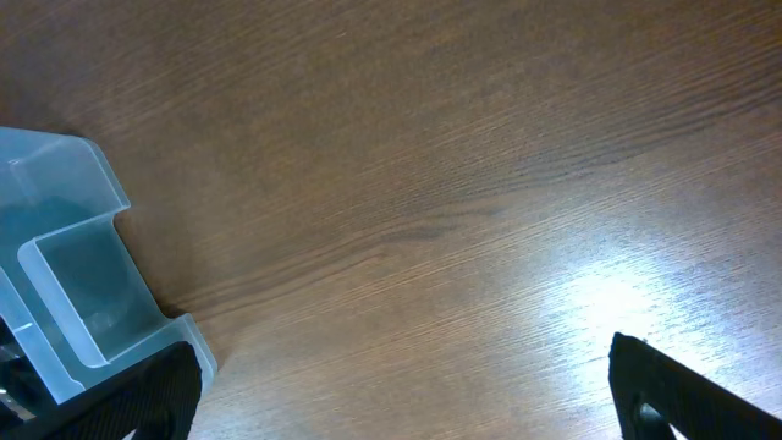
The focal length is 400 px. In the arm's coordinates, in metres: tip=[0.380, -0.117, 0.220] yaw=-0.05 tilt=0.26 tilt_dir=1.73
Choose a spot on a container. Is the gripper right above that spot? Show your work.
Container: at (88, 324)
Going straight down, the gripper lands at: (404, 212)
Offset right in the image ≈ -0.211 m
Offset up in the image ≈ -0.066 m
Image right, in the arm's axes = (cos(yaw), sin(yaw)) = (cos(-0.05), sin(-0.05)) = (0.999, -0.050)
Image up, in the arm's axes = (-sin(yaw), cos(yaw)) = (0.050, 0.999)
Move = offset right * image right + offset up * image up = -0.211 * (0.999, -0.050) + (-0.066) * (0.050, 0.999) = (-0.214, -0.055) m
Goal = tip + move = (0.380, -0.117) + (-0.214, -0.055) = (0.166, -0.172) m
Length of the move = sqrt((-0.214)^2 + (-0.055)^2) = 0.221 m
Lined up (within 0.02 m)? 0.221 >= 0.02, so no
